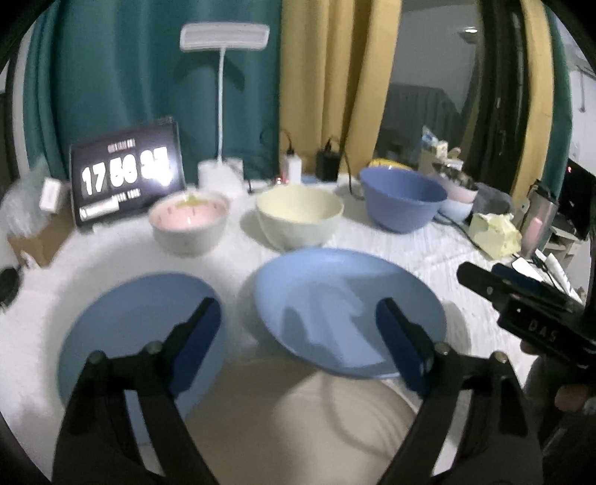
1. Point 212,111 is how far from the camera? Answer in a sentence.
I'd estimate 376 millimeters.
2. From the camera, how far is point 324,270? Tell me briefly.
Estimated at 276 millimeters.
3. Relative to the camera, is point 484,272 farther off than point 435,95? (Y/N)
N
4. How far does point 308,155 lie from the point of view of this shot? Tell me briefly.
Around 493 millimeters.
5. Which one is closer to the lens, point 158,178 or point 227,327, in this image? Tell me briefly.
Point 227,327, by the look of it.
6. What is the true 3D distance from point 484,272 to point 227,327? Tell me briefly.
Looks like 233 millimeters.
